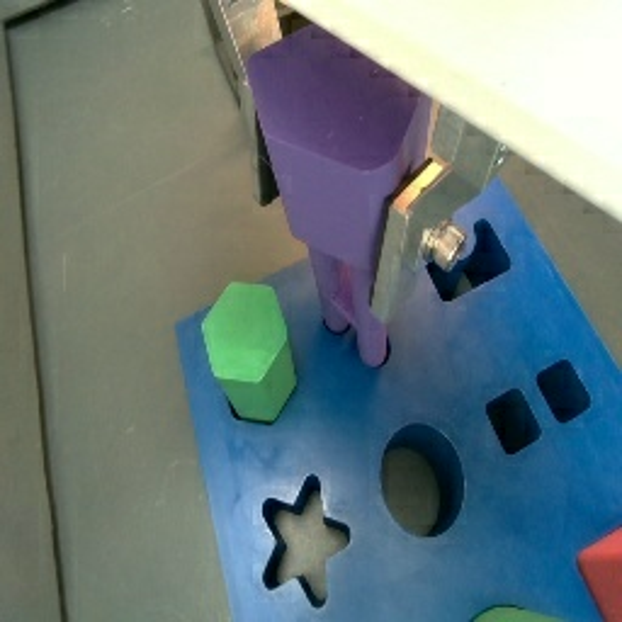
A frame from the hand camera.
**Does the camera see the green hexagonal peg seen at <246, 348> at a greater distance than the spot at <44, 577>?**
no

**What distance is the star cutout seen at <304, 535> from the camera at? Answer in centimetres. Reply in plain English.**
23.8cm, roughly.

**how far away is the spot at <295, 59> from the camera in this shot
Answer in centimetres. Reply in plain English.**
Approximately 13.0cm.

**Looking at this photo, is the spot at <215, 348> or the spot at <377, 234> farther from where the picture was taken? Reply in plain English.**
The farther one is the spot at <215, 348>.

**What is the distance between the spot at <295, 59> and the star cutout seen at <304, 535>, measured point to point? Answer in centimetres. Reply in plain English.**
Somewhere around 20.2cm.

